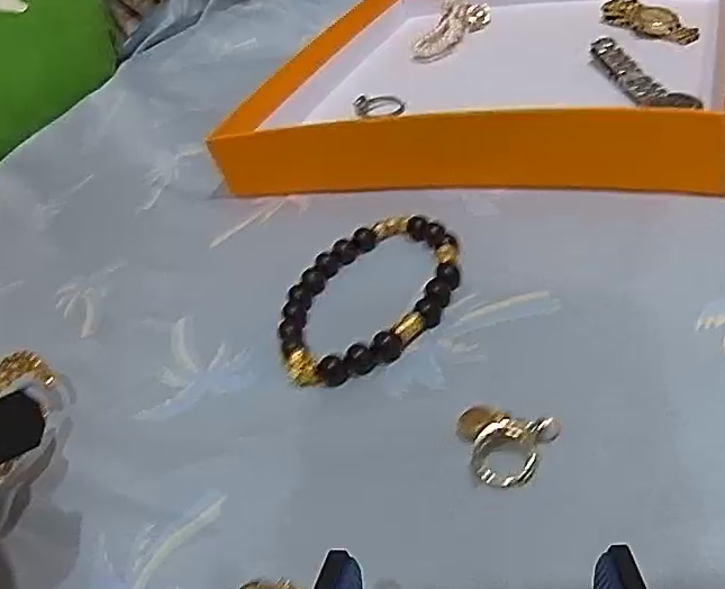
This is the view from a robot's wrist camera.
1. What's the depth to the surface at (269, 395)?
approximately 19.8cm
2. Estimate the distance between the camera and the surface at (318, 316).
approximately 21.8cm
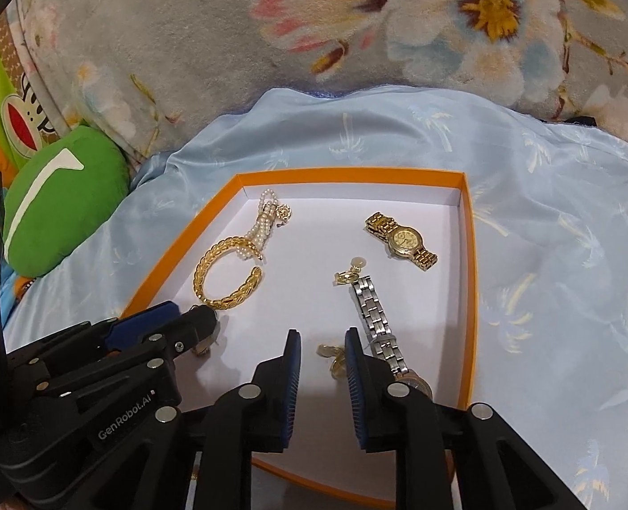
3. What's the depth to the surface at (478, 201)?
approximately 18.4cm
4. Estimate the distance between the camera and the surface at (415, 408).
approximately 6.5cm
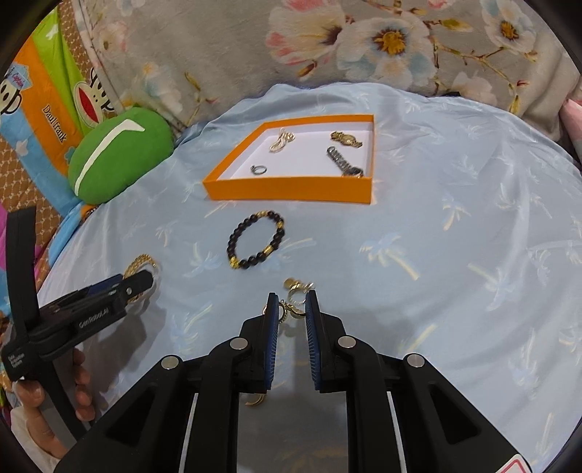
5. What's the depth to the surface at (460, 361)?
approximately 9.9cm
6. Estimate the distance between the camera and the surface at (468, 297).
approximately 12.5cm
